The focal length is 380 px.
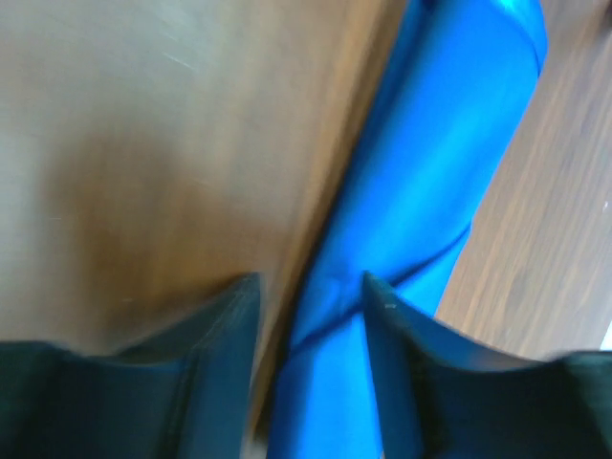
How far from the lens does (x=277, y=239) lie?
6.16 inches

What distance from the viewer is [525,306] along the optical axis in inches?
12.70

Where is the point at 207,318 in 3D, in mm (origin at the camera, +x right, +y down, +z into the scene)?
(-27, 21, 96)

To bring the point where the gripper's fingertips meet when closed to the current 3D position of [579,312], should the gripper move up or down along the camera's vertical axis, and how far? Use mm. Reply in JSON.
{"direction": "down", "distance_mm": 67}

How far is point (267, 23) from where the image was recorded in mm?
129

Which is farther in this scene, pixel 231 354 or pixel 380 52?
pixel 380 52

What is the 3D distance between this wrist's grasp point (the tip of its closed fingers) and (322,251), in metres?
0.017

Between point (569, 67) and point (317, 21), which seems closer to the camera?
point (317, 21)

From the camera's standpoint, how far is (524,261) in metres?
0.297

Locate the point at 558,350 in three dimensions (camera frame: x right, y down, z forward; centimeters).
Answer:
(26.9, 12.6, 40.8)

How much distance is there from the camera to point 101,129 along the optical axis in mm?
110

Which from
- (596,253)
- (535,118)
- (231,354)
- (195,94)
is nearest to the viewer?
(231,354)

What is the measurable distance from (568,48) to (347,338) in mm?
246

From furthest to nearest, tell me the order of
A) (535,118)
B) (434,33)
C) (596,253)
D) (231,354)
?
1. (596,253)
2. (535,118)
3. (434,33)
4. (231,354)

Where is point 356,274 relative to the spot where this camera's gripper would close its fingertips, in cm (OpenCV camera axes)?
(1.9, -0.1, 1.0)

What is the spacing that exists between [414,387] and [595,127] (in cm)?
33.5

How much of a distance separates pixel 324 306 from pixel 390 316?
0.061 m

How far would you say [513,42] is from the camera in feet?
0.529

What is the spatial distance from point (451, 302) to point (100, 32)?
233 mm

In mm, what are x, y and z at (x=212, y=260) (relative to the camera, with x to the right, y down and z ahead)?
(-38, 9, 142)

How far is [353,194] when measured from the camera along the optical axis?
0.521ft

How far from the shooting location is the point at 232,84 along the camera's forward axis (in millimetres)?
129

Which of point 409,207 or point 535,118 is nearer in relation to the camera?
point 409,207

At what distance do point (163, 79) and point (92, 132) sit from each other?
0.088 ft

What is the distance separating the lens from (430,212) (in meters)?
0.169

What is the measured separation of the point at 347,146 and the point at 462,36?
0.212 feet

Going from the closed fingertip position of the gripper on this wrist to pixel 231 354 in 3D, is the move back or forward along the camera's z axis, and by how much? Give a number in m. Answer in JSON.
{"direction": "back", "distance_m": 0.048}
